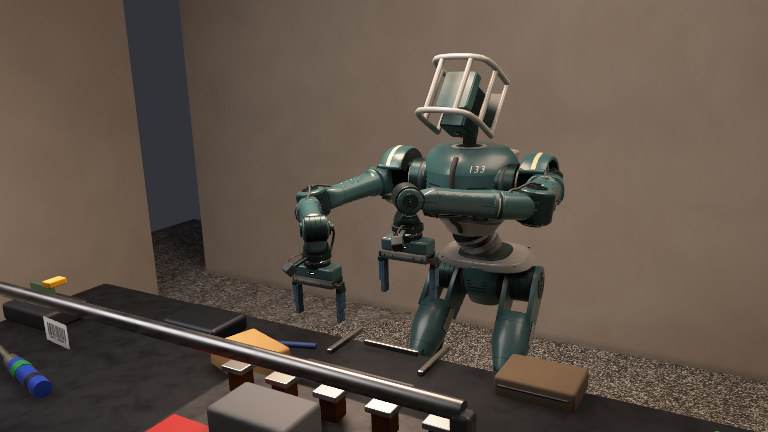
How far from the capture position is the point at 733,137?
2605mm

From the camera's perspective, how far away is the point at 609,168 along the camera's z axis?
9.432 feet

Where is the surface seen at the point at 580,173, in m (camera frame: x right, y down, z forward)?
(0.895, -0.193, 2.944)

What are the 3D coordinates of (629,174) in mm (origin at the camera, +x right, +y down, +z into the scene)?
(1077, -182, 2838)

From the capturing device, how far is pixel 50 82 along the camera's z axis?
3.21m

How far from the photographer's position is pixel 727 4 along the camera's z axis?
2.51 metres

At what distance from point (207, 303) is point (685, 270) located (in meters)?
2.57

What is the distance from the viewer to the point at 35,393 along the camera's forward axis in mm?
1469

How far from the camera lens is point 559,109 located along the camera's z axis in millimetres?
2925

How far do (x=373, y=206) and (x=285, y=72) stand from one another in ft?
2.98

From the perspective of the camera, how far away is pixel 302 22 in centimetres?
350.6

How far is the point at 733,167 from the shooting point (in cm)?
263.0

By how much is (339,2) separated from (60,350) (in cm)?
229.0

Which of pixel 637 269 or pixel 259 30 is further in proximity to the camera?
pixel 259 30

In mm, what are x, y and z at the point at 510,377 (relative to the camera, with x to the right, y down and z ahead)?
(278, 355, 1423)

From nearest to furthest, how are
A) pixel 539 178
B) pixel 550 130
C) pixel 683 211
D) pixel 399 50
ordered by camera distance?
1. pixel 539 178
2. pixel 683 211
3. pixel 550 130
4. pixel 399 50

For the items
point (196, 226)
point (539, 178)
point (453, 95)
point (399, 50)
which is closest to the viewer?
point (539, 178)

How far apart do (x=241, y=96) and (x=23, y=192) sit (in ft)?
4.23

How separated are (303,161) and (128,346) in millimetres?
2102

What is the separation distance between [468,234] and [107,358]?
40.53 inches

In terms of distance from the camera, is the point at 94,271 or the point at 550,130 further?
the point at 94,271

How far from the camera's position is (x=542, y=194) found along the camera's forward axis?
1418 mm

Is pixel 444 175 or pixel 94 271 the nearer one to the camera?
pixel 444 175
